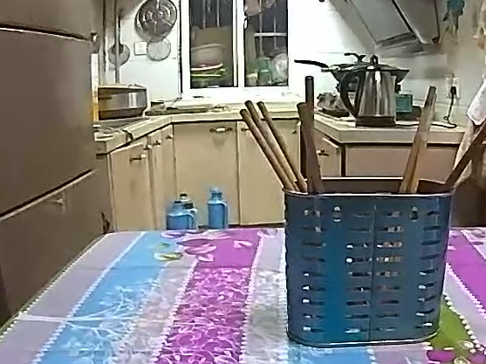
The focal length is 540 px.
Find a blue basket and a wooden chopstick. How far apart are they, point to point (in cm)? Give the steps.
Blue basket: pixel (365, 248), depth ≈ 47.0 cm
Wooden chopstick: pixel (413, 166), depth ≈ 51.0 cm
Offset in the image plane ≈ 9.5 cm
Depth offset = 51.0 - 47.0 = 4.0 cm
Distance = sqrt(offset in the image plane^2 + depth offset^2) = sqrt(9.5^2 + 4.0^2) = 10.3 cm
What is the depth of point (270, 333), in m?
0.519
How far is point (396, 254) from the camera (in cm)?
47.4
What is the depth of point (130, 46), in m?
3.336
